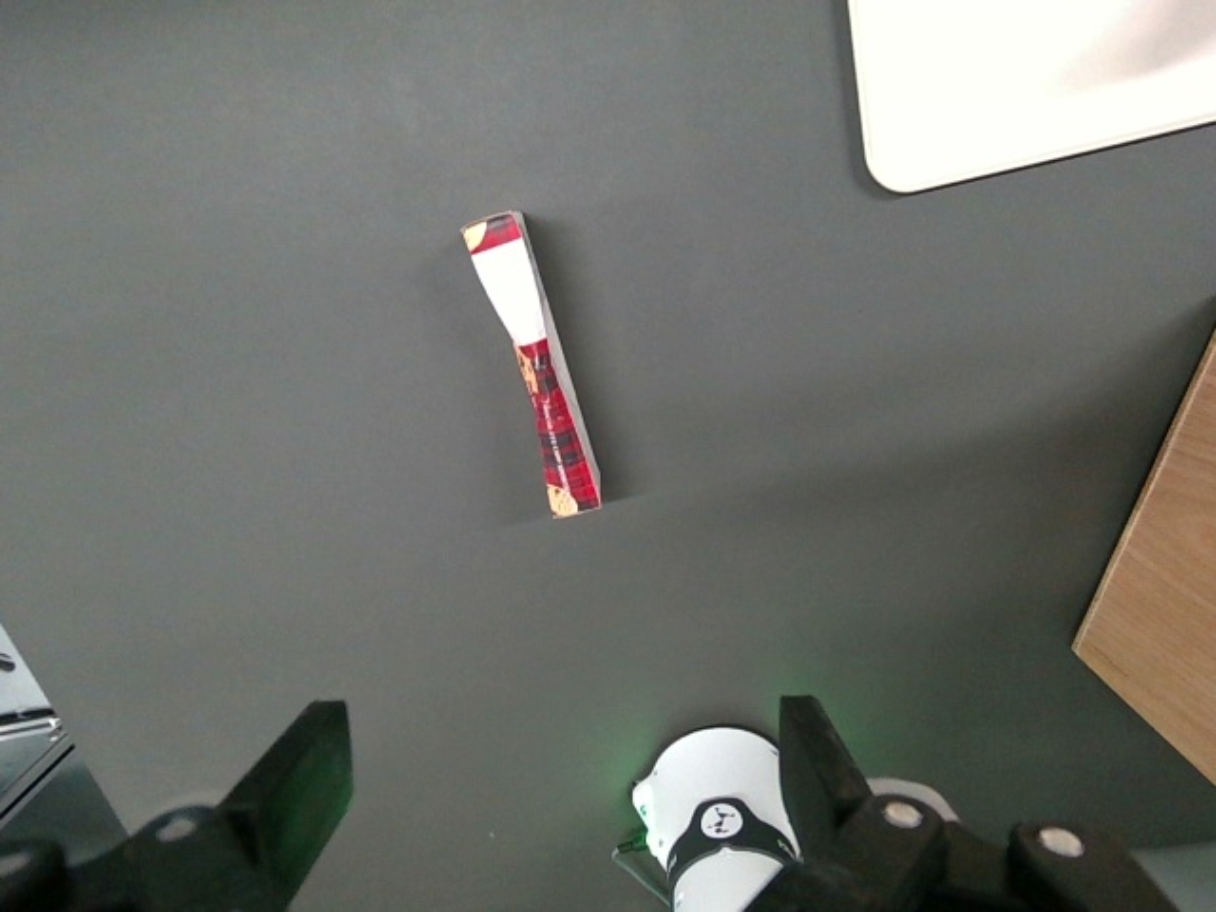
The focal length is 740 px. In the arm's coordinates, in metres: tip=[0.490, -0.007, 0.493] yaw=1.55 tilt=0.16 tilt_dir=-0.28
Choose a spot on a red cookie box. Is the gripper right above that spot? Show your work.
Red cookie box: at (534, 363)
Going straight down, the gripper lands at: (618, 343)
Error right in the picture ≈ -0.062 m
Error up in the picture ≈ -0.002 m
Picture right, in the arm's axes = (cos(yaw), sin(yaw)) = (cos(1.55), sin(1.55)) = (0.021, 1.000)
Picture up, in the arm's axes = (-sin(yaw), cos(yaw)) = (-1.000, 0.021)
Move = error right · picture right + error up · picture up = -0.062 · (0.021, 1.000) + (-0.002) · (-1.000, 0.021) = (0.001, -0.062) m
Target = tip + move = (0.490, -0.007) + (0.001, -0.062) = (0.491, -0.069) m
Length of the move = √(0.001² + (-0.062)²) = 0.062 m
Lined up (within 0.02 m)? 0.062 ≥ 0.02, so no
